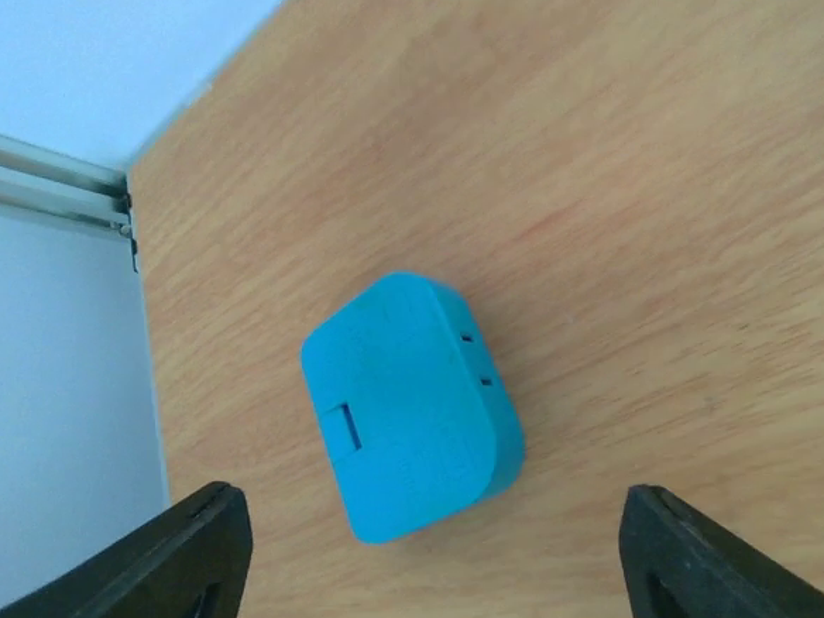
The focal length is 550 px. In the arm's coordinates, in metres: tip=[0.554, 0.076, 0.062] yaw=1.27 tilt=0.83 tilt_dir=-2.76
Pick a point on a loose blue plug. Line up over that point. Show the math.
Loose blue plug: pixel (409, 408)
Spot straight below the gripper: (553, 484)
Gap right in the image ≈ -0.031 m
Gap up in the image ≈ 0.018 m
Image right, in the arm's axes = (cos(yaw), sin(yaw)) = (cos(1.27), sin(1.27)) = (0.296, 0.955)
Image up, in the arm's axes = (-sin(yaw), cos(yaw)) = (-0.955, 0.296)
Move = gap right × image right + gap up × image up = -0.031 × (0.296, 0.955) + 0.018 × (-0.955, 0.296) = (-0.026, -0.024) m
Target = tip + move = (0.554, 0.076) + (-0.026, -0.024) = (0.528, 0.052) m
Distance to move = √((-0.026)² + (-0.024)²) = 0.035 m
Lined up before moving (within 0.02 m)? 0.035 ≥ 0.02, so no
